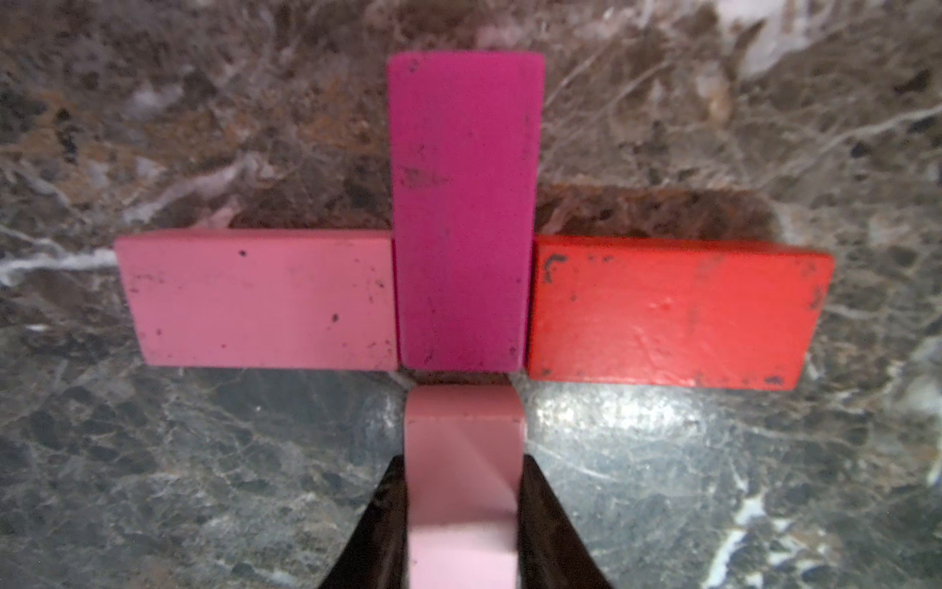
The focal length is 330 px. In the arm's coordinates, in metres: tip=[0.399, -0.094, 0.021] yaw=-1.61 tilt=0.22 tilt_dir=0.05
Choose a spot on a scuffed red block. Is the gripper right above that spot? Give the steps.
Scuffed red block: at (652, 311)
Going straight down, the gripper lands at: (463, 472)
Error right in the image ~ 0.041 m
Error up in the image ~ 0.050 m
Image right, in the arm's axes = (cos(yaw), sin(yaw)) = (cos(-1.61), sin(-1.61)) = (-0.039, -0.999)
Image up, in the arm's axes = (-sin(yaw), cos(yaw)) = (0.999, -0.039)
Move = error right * image right + error up * image up = 0.041 * (-0.039, -0.999) + 0.050 * (0.999, -0.039) = (0.048, -0.043) m
New position = tip + move = (0.399, -0.094) + (0.048, -0.043) = (0.447, -0.137) m
Length of the move = sqrt(0.048**2 + (-0.043)**2) = 0.064 m
Lined up (within 0.02 m)? 0.064 >= 0.02, so no
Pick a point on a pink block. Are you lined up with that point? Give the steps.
Pink block: at (466, 101)
Going straight down, the gripper lands at: (463, 472)
Error right in the image ~ 0.002 m
Error up in the image ~ 0.088 m
Image right, in the arm's axes = (cos(yaw), sin(yaw)) = (cos(-1.61), sin(-1.61)) = (-0.039, -0.999)
Image up, in the arm's axes = (-sin(yaw), cos(yaw)) = (0.999, -0.039)
Move = error right * image right + error up * image up = 0.002 * (-0.039, -0.999) + 0.088 * (0.999, -0.039) = (0.088, -0.005) m
New position = tip + move = (0.399, -0.094) + (0.088, -0.005) = (0.487, -0.099) m
Length of the move = sqrt(0.088**2 + (-0.005)**2) = 0.088 m
Lined up (within 0.02 m)? 0.088 >= 0.02, so no
